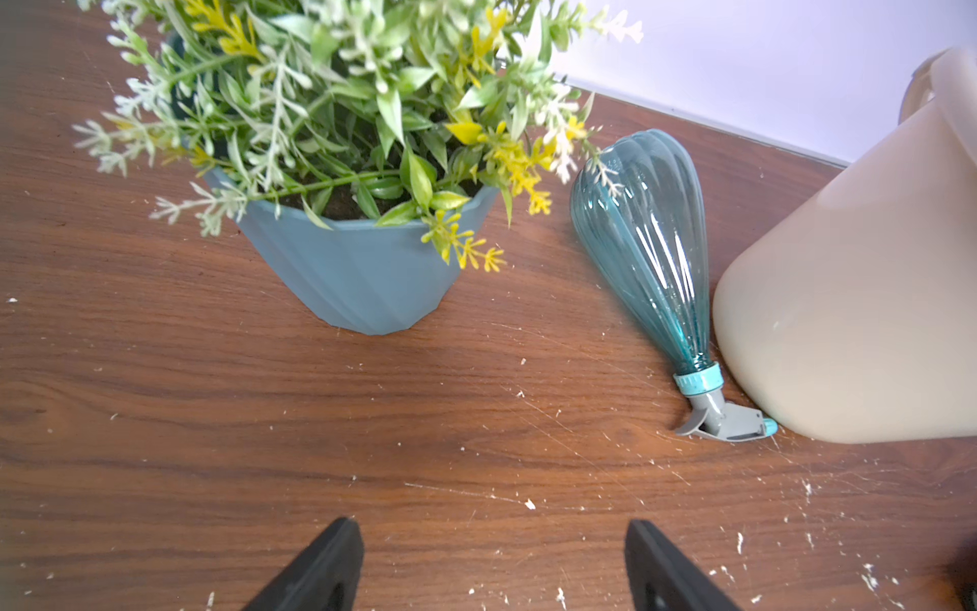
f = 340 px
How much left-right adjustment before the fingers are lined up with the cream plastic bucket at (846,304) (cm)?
21.4 centimeters right
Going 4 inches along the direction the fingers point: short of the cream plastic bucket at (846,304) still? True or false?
true
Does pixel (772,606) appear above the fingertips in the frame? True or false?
false
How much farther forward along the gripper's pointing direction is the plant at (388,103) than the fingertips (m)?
approximately 0.049 meters
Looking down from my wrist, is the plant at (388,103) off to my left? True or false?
true
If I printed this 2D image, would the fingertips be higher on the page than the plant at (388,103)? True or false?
false
